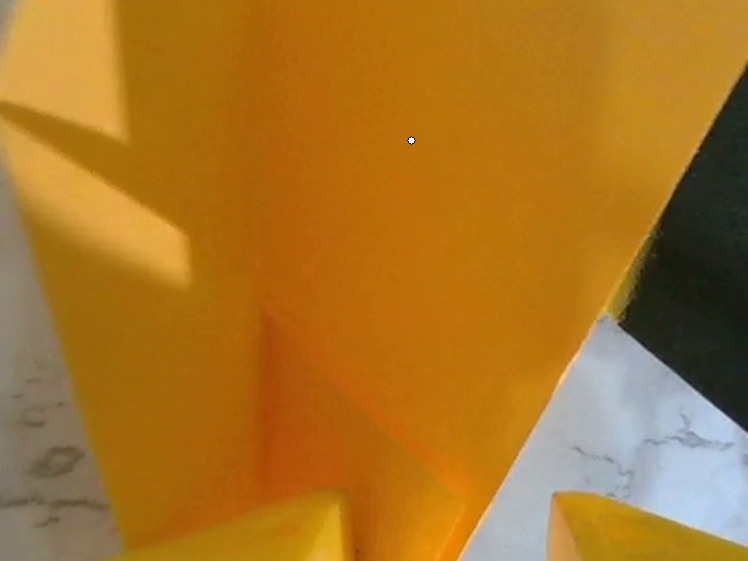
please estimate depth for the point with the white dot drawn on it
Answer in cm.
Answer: 9.3 cm.
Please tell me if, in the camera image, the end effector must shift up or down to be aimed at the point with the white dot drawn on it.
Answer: Up.
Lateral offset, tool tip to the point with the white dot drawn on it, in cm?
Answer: 0.6 cm to the left.
